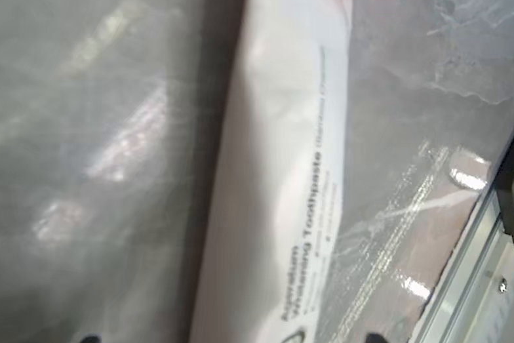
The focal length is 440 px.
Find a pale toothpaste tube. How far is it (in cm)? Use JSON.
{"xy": [281, 151], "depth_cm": 10.9}
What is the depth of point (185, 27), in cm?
11.1
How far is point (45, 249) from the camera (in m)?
0.096
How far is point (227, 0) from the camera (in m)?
0.118
